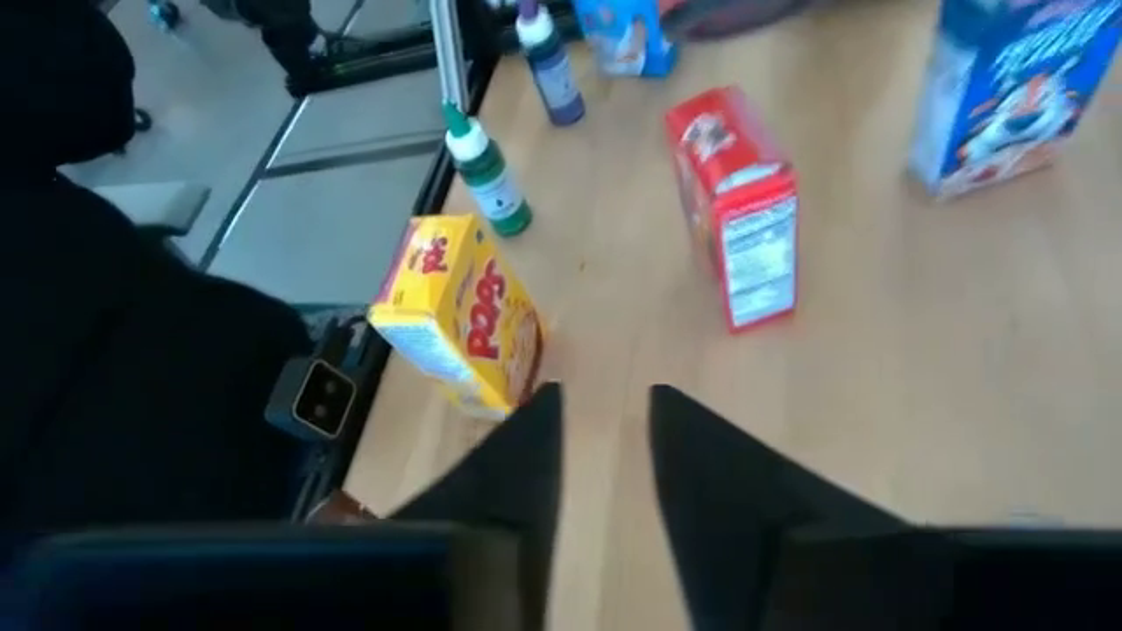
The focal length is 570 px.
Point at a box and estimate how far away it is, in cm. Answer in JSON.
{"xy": [733, 169], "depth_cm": 25.6}
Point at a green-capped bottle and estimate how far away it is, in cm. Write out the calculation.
Location: (477, 156)
Opposite edges: (463, 177), (502, 157)
Size in pixels = √((502 − 463)² + (177 − 157)²) = 44 px
True size ≈ 3.2 cm
Distance = focal length × true size ÷ size in pixels = 570 × 3.2 ÷ 44 = 41.5 cm
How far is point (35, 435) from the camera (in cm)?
44.8
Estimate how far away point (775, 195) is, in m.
0.258
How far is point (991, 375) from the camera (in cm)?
29.2
